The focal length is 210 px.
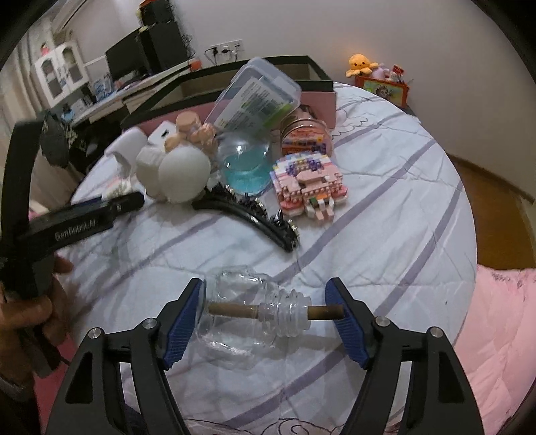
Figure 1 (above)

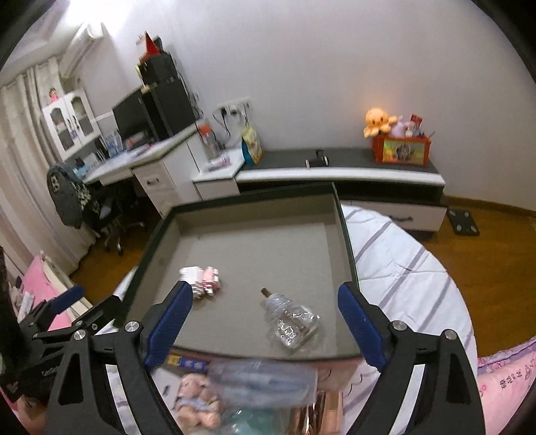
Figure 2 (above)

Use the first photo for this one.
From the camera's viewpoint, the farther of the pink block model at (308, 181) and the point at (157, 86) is the point at (157, 86).
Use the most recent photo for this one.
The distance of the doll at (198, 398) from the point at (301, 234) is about 0.252 meters.
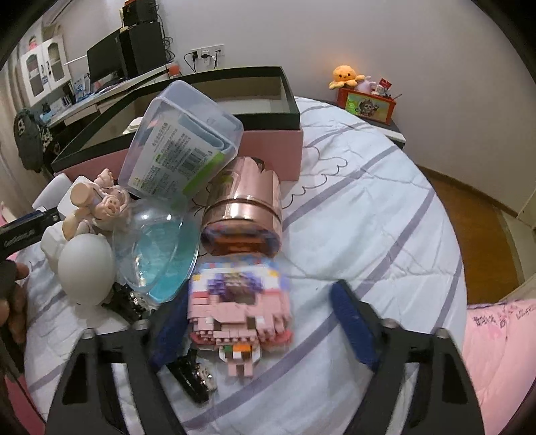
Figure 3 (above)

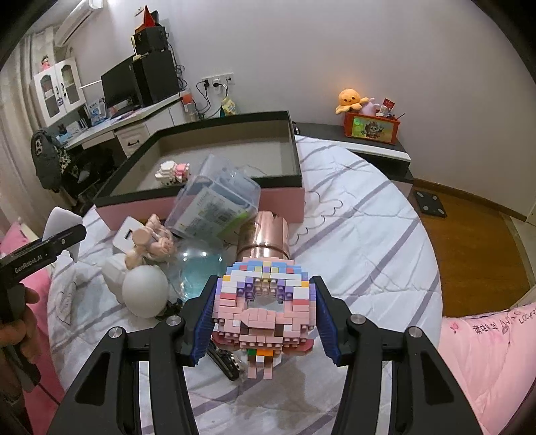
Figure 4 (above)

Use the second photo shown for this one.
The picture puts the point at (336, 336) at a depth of 0.184 meters.
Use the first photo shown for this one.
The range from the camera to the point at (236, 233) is 0.144 meters.
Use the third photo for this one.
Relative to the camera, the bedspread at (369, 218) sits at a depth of 0.140 meters.
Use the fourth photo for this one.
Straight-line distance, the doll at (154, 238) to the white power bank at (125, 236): 0.050 meters.
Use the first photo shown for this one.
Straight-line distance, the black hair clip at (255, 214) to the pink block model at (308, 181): 0.043 meters.
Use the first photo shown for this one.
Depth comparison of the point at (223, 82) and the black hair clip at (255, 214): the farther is the point at (223, 82).
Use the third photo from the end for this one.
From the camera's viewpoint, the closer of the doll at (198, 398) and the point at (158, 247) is the doll at (198, 398).
